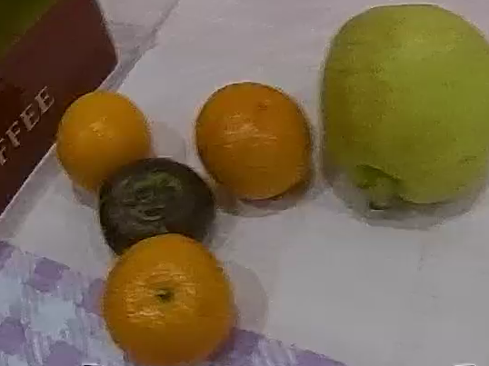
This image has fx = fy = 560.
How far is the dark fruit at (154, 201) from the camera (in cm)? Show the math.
Real span: about 3.8 cm
Opposite edges: (98, 210), (212, 193)
Span in the image = sqrt((212 - 98)^2 + (210 - 193)^2) = 115 px
Distance = focal length * real span / span in the image = 560 * 3.8 / 115 = 18.5 cm
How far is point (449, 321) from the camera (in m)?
0.166
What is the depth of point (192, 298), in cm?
15.0
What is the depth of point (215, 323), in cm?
15.3
